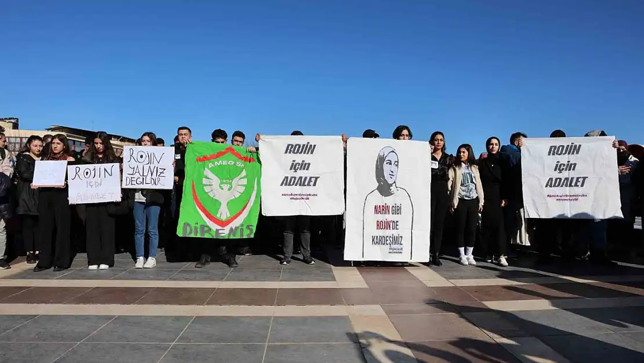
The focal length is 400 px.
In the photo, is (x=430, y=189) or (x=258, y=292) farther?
(x=430, y=189)

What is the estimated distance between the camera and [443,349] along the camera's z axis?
3.34m

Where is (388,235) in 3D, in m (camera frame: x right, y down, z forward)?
(1.06, 0.86, 6.42)

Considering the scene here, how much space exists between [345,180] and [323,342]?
349 cm

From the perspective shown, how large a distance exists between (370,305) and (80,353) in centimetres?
283

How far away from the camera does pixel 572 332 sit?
3699 mm

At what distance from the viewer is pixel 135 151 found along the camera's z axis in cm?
629

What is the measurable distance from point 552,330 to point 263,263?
4389 millimetres

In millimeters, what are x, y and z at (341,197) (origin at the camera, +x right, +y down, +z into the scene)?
(316, 255, 6512)

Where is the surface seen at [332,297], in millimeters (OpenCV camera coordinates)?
(130, 1400, 4859)

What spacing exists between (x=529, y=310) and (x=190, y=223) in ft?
15.8

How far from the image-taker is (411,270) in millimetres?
6340

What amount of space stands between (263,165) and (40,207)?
3.47 meters

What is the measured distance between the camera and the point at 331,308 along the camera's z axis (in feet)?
14.5

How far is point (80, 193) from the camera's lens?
246 inches

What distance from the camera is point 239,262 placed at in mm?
6953

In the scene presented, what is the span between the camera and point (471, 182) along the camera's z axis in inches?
266

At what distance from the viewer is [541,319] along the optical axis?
4.04m

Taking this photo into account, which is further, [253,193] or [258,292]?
[253,193]

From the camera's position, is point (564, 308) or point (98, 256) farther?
point (98, 256)

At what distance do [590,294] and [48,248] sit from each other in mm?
7626
